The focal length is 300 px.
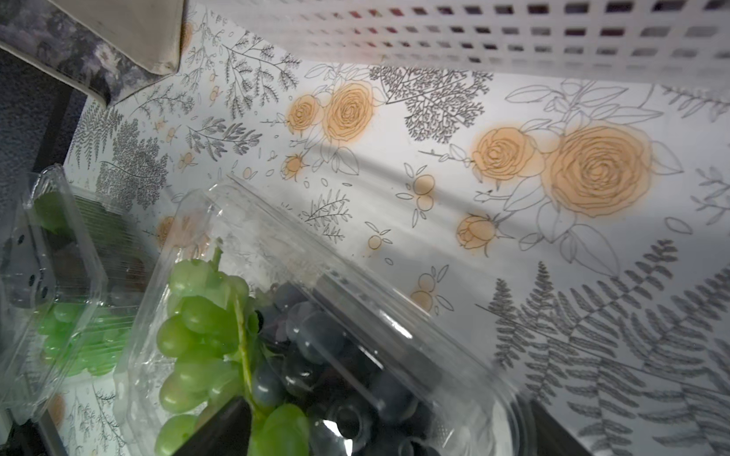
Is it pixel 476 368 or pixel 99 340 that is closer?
pixel 476 368

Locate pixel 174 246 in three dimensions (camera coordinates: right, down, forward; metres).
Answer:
(-0.173, 0.017, 0.275)

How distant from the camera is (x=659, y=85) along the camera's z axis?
0.118 metres

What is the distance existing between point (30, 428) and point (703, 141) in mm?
617

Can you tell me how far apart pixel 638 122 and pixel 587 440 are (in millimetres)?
127

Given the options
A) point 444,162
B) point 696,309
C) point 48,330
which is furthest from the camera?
point 48,330

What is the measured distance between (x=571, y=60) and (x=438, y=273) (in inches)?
4.10

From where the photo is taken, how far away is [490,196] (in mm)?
150

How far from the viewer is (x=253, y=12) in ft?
0.543

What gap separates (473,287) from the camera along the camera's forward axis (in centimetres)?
14.5

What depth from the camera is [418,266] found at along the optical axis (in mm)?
161

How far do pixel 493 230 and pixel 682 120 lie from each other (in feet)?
0.273

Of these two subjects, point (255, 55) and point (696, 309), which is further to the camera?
point (255, 55)

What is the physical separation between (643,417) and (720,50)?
0.120m

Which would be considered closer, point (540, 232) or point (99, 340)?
point (540, 232)

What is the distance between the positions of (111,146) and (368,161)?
1.212ft

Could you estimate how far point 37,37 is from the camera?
0.334 metres

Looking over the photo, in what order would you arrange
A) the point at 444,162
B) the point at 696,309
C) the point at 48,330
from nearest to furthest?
the point at 696,309, the point at 444,162, the point at 48,330

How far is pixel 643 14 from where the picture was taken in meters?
0.084

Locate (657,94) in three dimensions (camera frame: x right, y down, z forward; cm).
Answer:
(12.6, -5.3, 12.5)

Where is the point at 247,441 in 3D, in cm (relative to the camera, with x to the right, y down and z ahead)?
(-3.7, 6.4, 9.3)

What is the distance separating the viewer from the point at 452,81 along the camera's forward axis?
17.3 cm

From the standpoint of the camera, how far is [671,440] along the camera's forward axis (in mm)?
102
